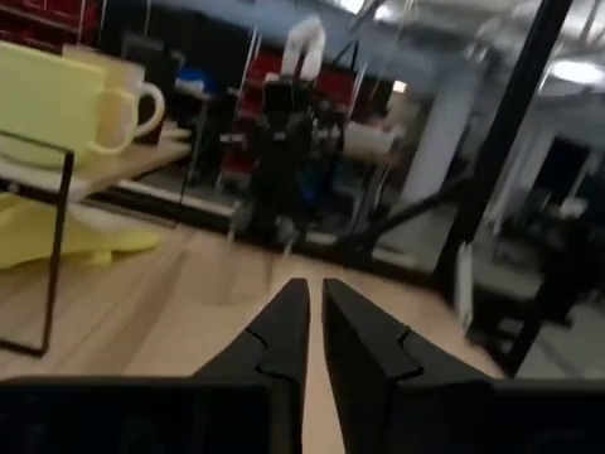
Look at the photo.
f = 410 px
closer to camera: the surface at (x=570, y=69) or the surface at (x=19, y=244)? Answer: the surface at (x=19, y=244)
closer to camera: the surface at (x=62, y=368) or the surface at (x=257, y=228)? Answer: the surface at (x=62, y=368)
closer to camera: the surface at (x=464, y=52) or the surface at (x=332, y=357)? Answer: the surface at (x=332, y=357)
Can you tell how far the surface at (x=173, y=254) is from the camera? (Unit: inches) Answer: 24.1 in
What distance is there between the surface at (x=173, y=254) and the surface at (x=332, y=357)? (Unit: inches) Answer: 21.9 in
